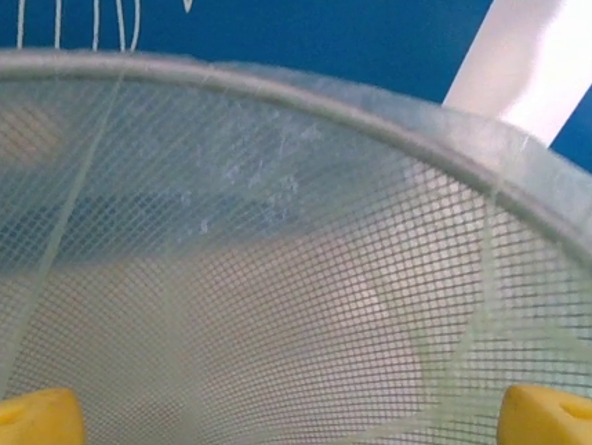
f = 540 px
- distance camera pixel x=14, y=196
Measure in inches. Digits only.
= 6.6
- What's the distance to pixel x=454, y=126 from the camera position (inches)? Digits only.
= 6.4
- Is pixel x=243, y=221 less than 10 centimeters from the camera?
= nope
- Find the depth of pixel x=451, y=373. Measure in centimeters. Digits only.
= 18.5
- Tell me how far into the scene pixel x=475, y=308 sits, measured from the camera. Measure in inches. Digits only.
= 6.7
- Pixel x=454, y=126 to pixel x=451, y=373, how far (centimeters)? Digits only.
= 8.3
